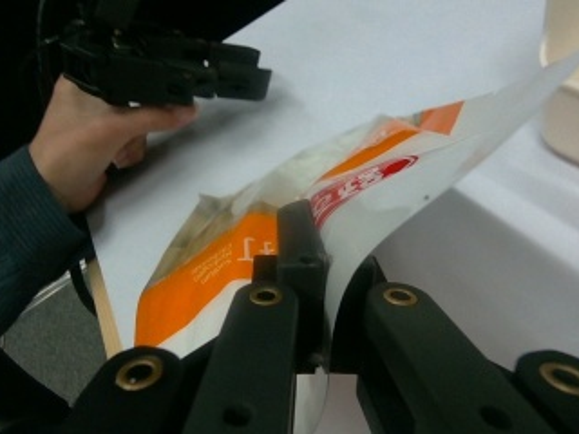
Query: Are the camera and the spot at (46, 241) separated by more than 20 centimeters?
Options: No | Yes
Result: Yes
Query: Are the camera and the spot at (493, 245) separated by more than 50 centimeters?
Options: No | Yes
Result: No
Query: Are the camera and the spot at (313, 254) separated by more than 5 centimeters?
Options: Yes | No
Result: Yes
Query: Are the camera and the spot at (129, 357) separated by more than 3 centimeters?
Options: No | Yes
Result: Yes
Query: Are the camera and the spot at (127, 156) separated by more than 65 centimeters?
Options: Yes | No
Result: No
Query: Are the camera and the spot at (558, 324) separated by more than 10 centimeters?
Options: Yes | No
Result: Yes
